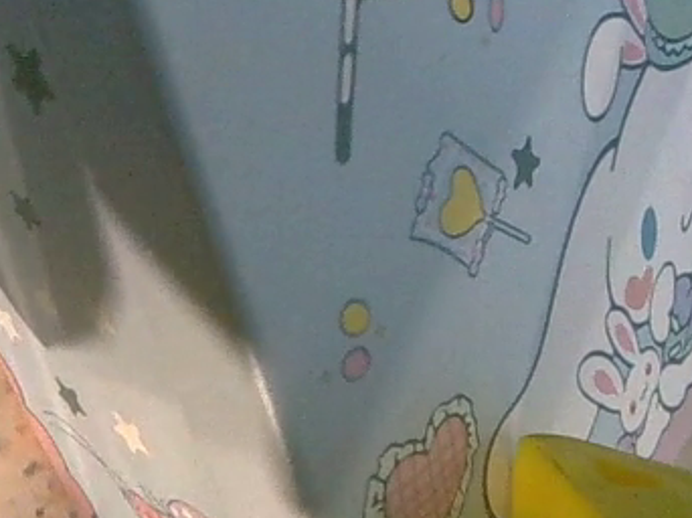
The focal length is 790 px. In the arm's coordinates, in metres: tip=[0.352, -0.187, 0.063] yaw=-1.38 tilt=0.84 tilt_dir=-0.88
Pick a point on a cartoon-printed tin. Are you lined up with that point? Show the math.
Cartoon-printed tin: at (342, 63)
Where the gripper would land if it went straight down: (243, 472)
Offset right in the image ≈ -0.008 m, after correcting for the viewing angle (in raw pixels, the point is right of the landing spot)
Offset up in the image ≈ 0.046 m
Image right, in the arm's axes = (cos(yaw), sin(yaw)) = (cos(-1.38), sin(-1.38)) = (0.190, -0.982)
Image up, in the arm's axes = (-sin(yaw), cos(yaw)) = (0.982, 0.190)
Move = offset right × image right + offset up × image up = -0.008 × (0.190, -0.982) + 0.046 × (0.982, 0.190) = (0.044, 0.017) m
Goal = tip + move = (0.352, -0.187) + (0.044, 0.017) = (0.396, -0.170) m
Length of the move = √(0.044² + 0.017²) = 0.047 m
Lined up (within 0.02 m)? 0.047 ≥ 0.02, so no
